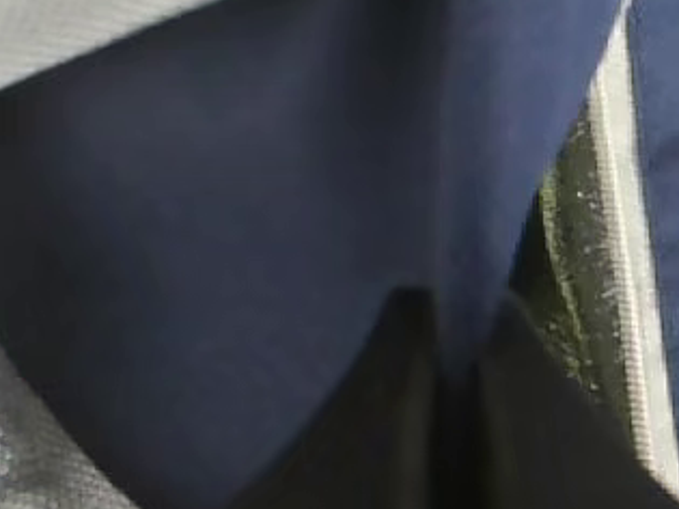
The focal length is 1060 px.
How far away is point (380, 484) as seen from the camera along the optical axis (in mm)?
81

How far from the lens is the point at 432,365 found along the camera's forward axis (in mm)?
103

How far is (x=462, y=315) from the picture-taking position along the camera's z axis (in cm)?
10.9

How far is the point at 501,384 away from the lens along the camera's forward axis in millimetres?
96

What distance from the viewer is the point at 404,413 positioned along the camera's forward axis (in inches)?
3.61

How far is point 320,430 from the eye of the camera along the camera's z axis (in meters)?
0.089

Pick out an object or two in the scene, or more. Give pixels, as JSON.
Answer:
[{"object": "lunch bag", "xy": [292, 195]}]
